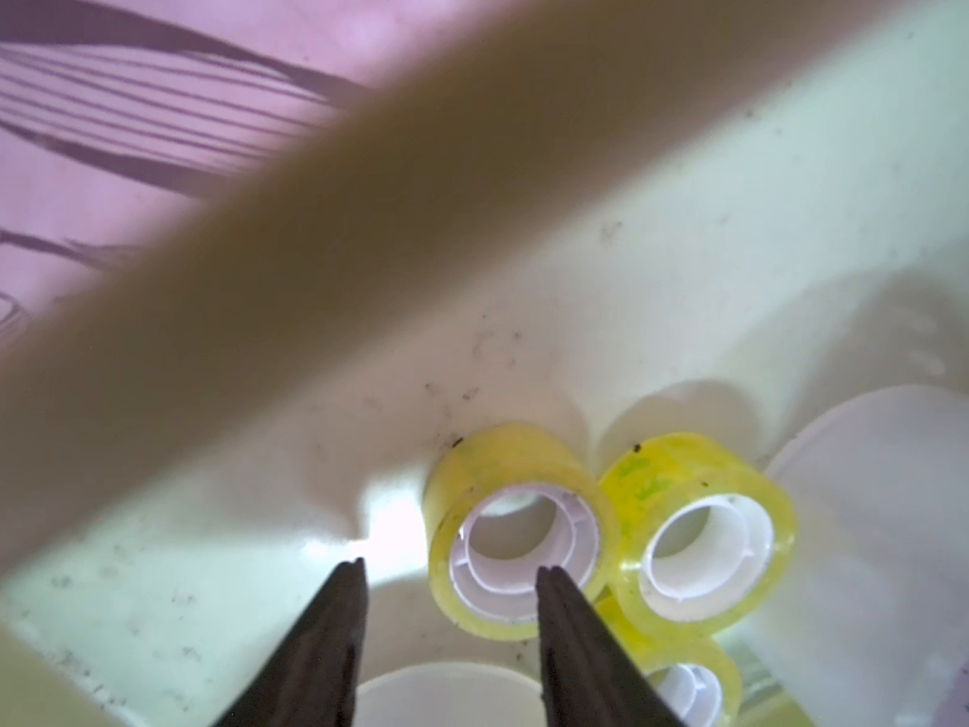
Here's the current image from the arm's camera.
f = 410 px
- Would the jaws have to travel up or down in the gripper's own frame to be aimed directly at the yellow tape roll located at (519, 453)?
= up
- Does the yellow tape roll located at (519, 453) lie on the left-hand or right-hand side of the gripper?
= right
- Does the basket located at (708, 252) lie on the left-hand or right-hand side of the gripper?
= right
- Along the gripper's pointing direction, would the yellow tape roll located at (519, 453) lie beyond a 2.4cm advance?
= no
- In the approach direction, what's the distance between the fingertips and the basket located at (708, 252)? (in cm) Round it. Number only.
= 3
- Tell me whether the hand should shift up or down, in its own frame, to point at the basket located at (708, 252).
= up
